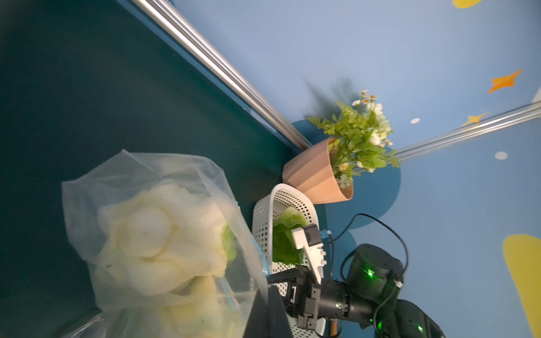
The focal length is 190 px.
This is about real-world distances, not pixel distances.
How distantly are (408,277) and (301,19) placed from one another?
792 mm

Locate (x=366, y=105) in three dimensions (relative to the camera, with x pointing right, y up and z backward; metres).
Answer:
(0.260, 0.189, -0.493)

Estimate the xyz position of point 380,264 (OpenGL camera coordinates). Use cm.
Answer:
(17.5, -11.7, -29.2)

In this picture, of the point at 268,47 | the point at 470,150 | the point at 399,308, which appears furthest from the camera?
the point at 470,150

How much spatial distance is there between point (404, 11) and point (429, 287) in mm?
727

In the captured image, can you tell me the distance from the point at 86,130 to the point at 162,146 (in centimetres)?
10.5

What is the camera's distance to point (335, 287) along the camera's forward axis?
31.0cm

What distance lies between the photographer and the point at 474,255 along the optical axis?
0.572 meters

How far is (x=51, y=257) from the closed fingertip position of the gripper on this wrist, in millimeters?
290

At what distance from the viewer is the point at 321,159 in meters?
0.530

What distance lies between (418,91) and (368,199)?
0.410 metres

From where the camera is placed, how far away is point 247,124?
0.560 m

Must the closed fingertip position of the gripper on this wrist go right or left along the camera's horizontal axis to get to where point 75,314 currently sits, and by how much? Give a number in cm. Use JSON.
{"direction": "left", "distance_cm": 23.3}

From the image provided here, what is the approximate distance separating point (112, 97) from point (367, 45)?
507 millimetres

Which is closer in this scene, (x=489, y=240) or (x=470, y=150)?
(x=489, y=240)

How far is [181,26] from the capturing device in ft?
1.125

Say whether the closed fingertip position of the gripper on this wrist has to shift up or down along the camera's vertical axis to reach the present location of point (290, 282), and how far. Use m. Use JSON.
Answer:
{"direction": "down", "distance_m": 0.109}

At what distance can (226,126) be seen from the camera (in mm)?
492

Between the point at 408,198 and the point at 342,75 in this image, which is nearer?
the point at 342,75

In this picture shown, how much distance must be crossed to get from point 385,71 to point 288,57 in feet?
0.802

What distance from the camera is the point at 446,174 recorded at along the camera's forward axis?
66.1 centimetres

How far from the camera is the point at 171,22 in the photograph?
1.112ft

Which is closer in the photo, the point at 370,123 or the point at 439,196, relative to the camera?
the point at 370,123

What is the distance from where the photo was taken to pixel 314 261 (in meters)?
0.299

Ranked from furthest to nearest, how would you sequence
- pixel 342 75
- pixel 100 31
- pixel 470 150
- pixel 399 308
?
pixel 470 150, pixel 342 75, pixel 100 31, pixel 399 308

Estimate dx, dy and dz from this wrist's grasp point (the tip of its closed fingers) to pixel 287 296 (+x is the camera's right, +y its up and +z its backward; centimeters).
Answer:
(3.3, -12.4, -21.6)

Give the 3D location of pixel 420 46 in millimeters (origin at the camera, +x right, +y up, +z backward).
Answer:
(335, 279, -413)
